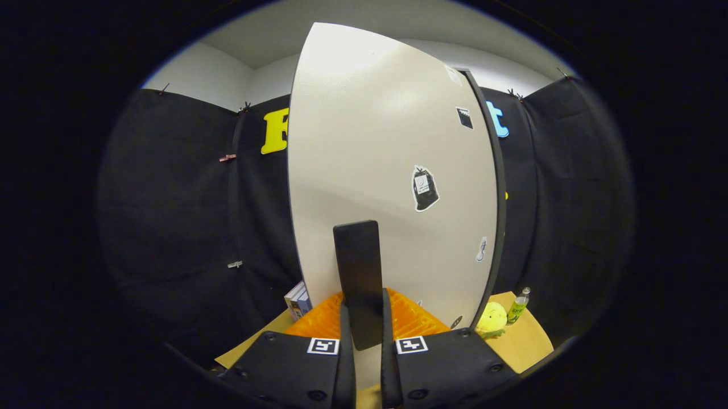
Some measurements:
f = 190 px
Prompt: Which one's nearer, pixel <297, 218> or pixel <497, 124>?
(a) pixel <297, 218>
(b) pixel <497, 124>
Response: (a)

Prompt: From pixel <494, 138>, how far is pixel <288, 303>?
(a) 15.2 cm
(b) 25.7 cm
(c) 73.3 cm
(d) 43.4 cm
Response: (c)

Prompt: What's the depth to pixel <368, 150>?
(a) 16.0 cm
(b) 7.7 cm
Response: (a)

Prompt: For this photo, is pixel <215, 262> or pixel <494, 138> closer to the camera?
(a) pixel <494, 138>
(b) pixel <215, 262>
Response: (a)

Prompt: what is distance of pixel <288, 303> to the camera
(a) 93.7 cm
(b) 26.2 cm
(c) 49.5 cm
Response: (c)

Prompt: How far is pixel <281, 127> from me, looking through this camera?
(a) 150.9 cm
(b) 39.9 cm
(c) 77.6 cm
Response: (c)

Prompt: how far is pixel <297, 218> from pixel <368, 150> in real life
(a) 9.1 cm
(b) 5.9 cm
Response: (a)

